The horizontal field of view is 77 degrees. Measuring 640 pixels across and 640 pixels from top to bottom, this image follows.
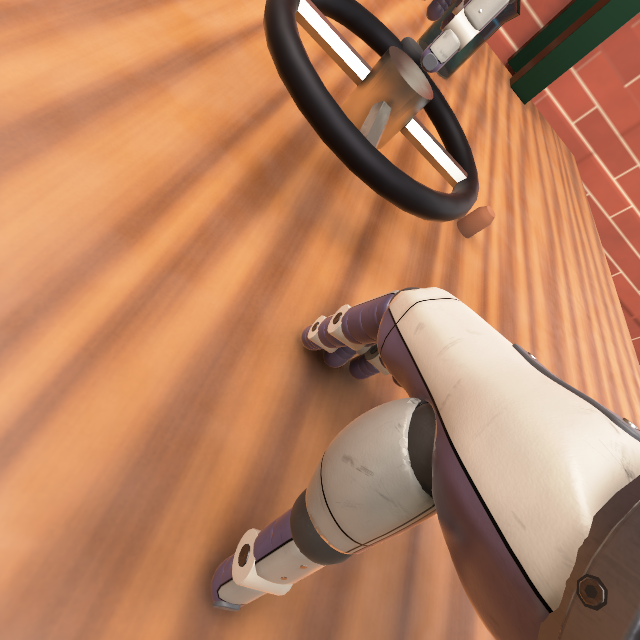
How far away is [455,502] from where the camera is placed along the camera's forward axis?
0.252 feet

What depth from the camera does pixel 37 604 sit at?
0.121 meters

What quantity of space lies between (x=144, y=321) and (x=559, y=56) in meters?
1.136

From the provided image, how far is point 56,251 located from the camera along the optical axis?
0.167 meters

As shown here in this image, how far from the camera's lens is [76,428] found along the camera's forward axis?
5.73 inches

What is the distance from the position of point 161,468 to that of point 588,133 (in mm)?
1492

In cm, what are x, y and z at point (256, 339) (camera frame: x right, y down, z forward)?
(-3.3, 1.0, 21.1)

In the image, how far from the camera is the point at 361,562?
0.195m

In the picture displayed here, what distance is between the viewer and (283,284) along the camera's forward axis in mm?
239

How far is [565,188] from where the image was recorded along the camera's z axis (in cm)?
89.2

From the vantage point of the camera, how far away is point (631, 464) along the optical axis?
0.068 m

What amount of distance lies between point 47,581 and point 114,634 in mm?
27

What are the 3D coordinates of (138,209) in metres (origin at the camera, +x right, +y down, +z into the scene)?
(-0.089, -0.054, 0.199)

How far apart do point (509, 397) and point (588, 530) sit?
26mm

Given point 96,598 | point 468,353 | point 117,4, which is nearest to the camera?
point 468,353

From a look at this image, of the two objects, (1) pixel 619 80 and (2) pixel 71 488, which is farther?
(1) pixel 619 80

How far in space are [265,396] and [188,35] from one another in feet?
0.843

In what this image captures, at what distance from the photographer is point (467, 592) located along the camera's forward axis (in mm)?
78

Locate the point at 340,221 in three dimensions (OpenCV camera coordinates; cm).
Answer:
(1.5, -7.4, 30.2)

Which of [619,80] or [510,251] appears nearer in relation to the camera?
[510,251]

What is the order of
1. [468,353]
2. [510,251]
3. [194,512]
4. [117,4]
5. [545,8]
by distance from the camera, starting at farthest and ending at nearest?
[545,8] → [510,251] → [117,4] → [194,512] → [468,353]

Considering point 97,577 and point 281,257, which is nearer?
point 97,577

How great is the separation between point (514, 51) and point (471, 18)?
3.679 ft
